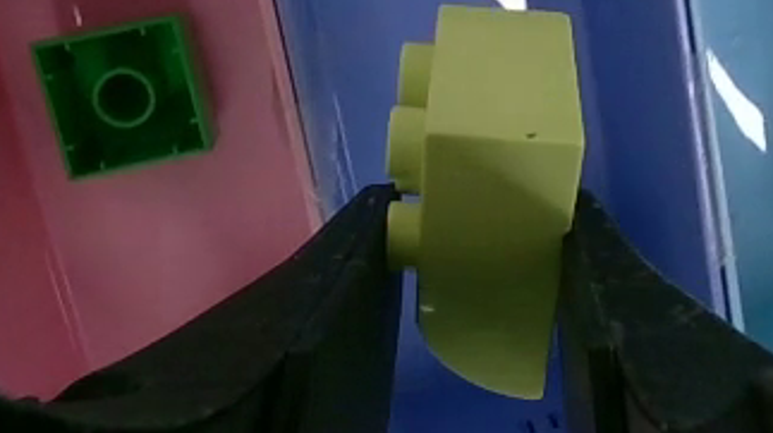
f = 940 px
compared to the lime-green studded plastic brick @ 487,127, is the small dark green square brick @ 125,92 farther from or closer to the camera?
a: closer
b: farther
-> b
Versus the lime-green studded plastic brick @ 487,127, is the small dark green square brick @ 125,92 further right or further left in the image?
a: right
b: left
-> b
